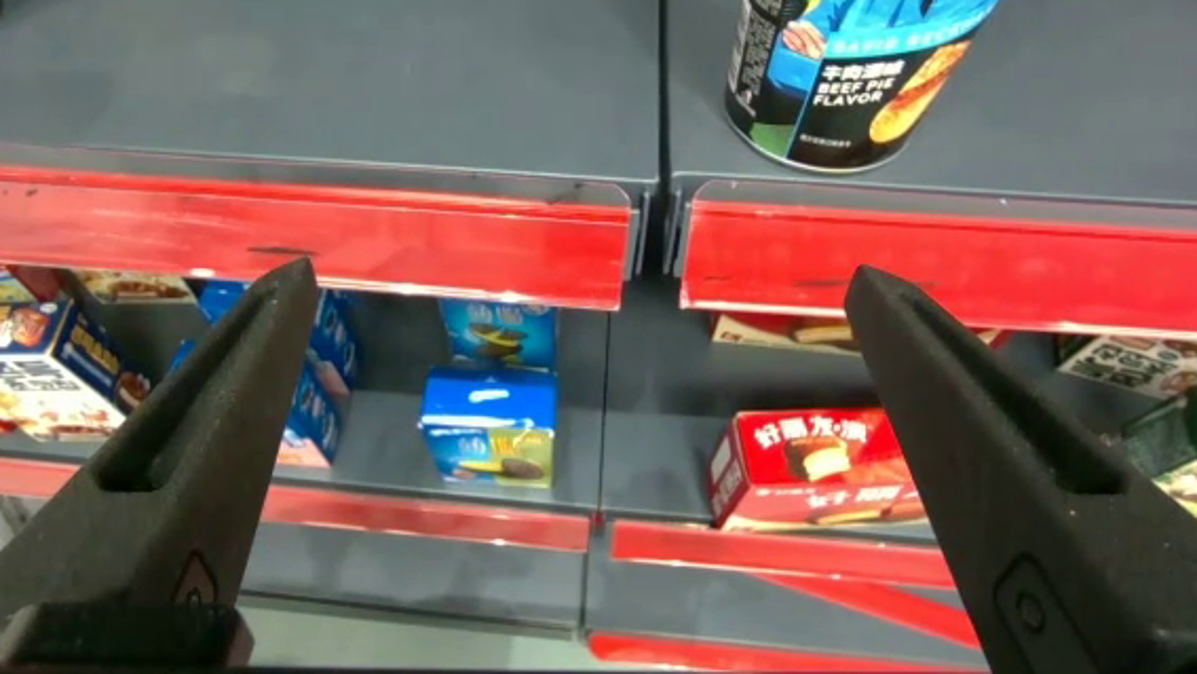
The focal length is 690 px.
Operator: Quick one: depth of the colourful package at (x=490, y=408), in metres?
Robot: 0.506 metres
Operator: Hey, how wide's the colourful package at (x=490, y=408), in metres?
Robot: 0.099 metres
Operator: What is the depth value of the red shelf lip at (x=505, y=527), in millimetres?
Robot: 606 millimetres
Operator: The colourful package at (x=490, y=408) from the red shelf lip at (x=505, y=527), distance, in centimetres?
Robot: 15.5 centimetres
